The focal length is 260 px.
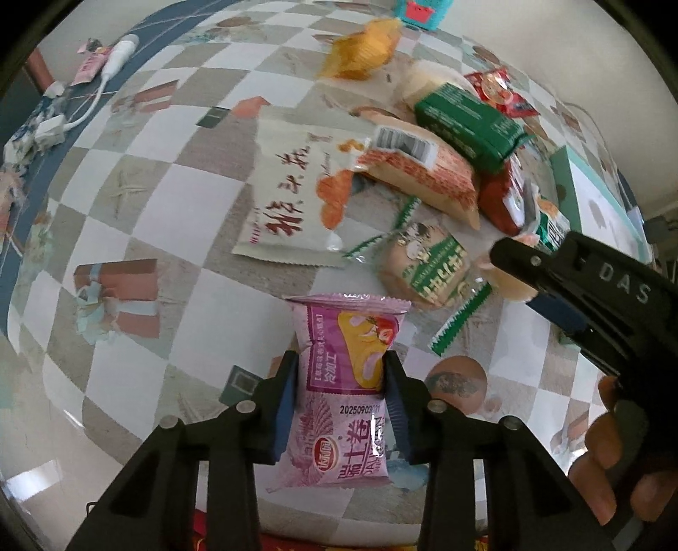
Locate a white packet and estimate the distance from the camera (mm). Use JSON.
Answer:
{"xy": [292, 191], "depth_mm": 125}

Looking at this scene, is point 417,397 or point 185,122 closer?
point 417,397

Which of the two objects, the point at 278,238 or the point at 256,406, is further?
the point at 278,238

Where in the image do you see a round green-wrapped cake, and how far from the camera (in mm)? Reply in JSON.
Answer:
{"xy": [423, 265], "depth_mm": 137}

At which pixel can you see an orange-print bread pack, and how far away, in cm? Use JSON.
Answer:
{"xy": [419, 173], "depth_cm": 13.9}

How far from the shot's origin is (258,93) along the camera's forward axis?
166 millimetres

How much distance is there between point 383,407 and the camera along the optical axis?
104 millimetres

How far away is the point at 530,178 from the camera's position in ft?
0.63

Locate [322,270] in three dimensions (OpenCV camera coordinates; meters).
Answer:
(-0.009, -0.012, 0.150)

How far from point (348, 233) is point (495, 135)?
0.390 feet

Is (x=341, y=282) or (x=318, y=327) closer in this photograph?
(x=318, y=327)

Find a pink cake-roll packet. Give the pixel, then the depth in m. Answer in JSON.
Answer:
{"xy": [345, 382], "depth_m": 0.103}

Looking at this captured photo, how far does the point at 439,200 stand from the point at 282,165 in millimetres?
99

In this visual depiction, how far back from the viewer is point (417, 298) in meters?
0.14

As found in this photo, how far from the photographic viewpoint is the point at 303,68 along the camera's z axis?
17.7 cm

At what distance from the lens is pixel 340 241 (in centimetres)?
13.5

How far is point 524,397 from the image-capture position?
0.15 m

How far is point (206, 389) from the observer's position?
12.9cm

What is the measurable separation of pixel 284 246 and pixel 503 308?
0.516 feet

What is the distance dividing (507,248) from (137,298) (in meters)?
0.22

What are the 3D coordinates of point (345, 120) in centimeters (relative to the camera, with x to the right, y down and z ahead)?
(0.4, -9.3, 12.0)
